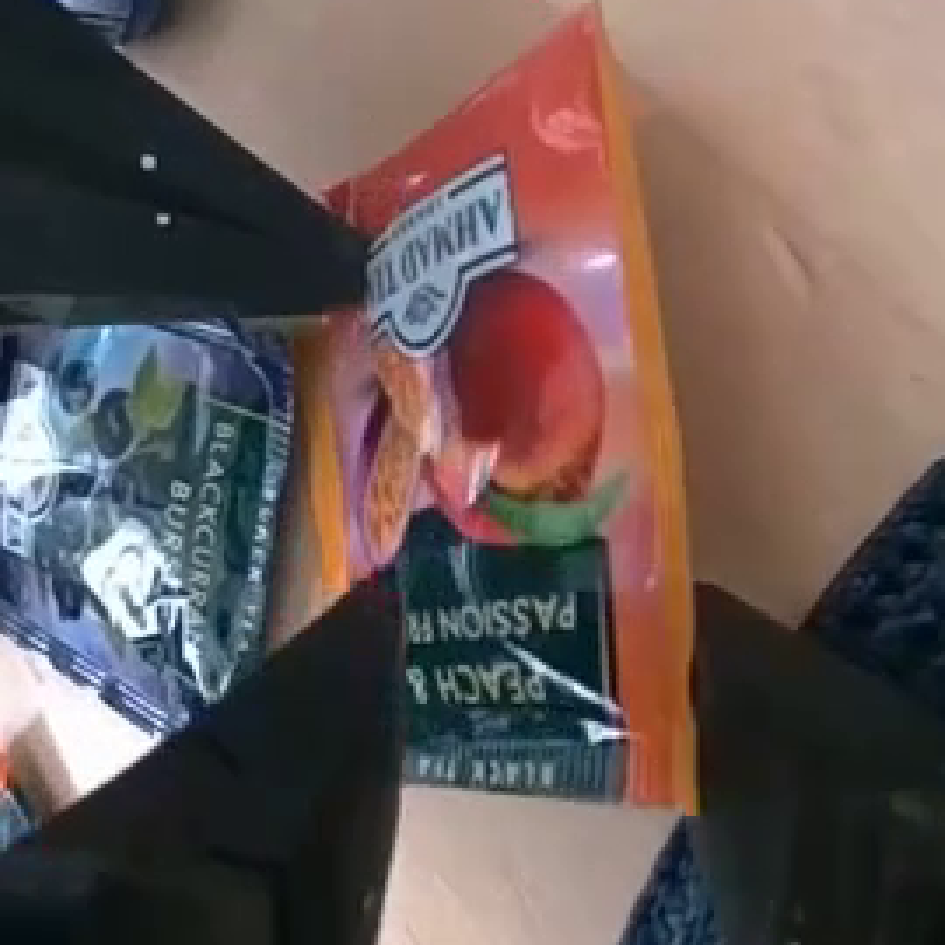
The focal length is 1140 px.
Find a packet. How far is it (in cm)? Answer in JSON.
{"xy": [491, 407], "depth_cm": 12.9}
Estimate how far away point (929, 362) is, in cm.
10.2
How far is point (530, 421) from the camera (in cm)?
12.6
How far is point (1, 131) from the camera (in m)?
0.129
